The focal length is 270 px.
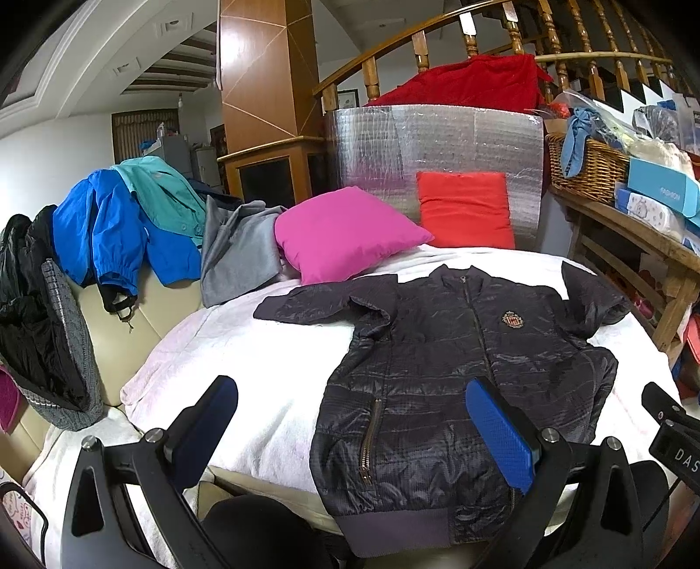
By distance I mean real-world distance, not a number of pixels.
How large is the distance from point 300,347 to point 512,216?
109.2cm

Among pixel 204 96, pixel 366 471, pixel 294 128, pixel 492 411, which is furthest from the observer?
pixel 204 96

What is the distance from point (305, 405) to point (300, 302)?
0.265 meters

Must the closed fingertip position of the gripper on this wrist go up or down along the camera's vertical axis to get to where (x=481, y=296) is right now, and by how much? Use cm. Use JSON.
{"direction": "up", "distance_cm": 4.2}

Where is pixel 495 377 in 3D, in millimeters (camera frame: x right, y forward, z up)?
(213, 338, -113)

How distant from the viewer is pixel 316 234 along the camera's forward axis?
0.769m

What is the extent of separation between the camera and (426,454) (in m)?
0.264

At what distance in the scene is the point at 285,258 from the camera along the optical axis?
828mm

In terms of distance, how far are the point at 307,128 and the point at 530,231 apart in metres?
1.127

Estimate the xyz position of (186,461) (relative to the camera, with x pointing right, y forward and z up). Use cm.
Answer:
(-5.0, 6.0, -5.0)

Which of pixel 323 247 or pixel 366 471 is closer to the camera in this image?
pixel 366 471

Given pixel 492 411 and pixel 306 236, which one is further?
pixel 306 236

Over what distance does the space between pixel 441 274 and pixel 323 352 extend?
38.2cm

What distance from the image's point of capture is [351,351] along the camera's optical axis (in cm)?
42.2

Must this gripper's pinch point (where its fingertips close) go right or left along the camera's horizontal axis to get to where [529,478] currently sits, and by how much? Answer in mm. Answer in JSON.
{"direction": "right", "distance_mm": 51}

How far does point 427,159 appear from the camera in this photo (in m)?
1.051

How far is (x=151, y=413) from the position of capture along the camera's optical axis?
1.322 feet

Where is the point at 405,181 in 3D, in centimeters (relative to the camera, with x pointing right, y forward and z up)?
(26.0, 114.0, 54.4)

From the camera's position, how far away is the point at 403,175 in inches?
44.29

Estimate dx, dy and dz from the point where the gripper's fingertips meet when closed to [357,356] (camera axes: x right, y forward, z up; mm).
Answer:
(13, 282, -53)

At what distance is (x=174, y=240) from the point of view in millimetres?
681

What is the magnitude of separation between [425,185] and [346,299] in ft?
2.625

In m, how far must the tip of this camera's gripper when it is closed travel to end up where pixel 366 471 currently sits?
0.223

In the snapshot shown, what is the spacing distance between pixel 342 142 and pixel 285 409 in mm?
1148

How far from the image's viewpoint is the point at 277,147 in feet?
3.298

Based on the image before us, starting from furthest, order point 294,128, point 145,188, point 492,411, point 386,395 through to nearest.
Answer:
point 294,128, point 145,188, point 386,395, point 492,411

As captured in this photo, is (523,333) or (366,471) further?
(523,333)
